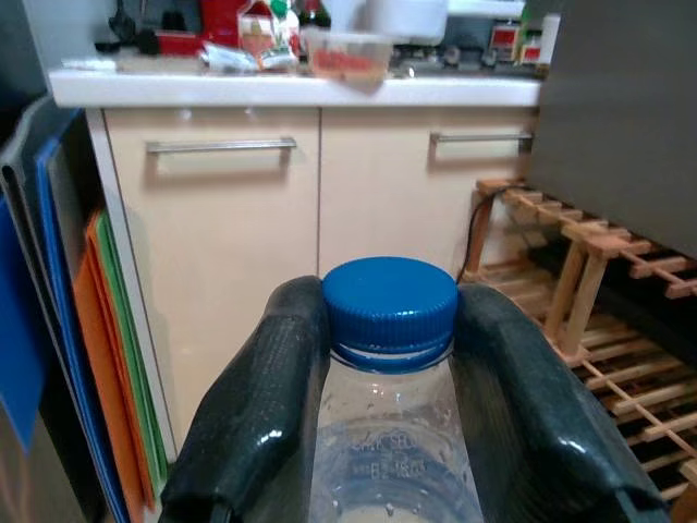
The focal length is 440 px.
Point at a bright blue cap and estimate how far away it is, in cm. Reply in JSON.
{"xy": [393, 305], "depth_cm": 8.3}
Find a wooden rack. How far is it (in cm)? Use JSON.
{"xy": [645, 386], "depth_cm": 61.9}
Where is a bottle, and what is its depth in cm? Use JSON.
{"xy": [390, 452], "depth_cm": 9.5}
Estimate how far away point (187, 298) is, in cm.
73.0
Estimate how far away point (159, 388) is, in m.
0.796
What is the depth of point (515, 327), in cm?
7.3
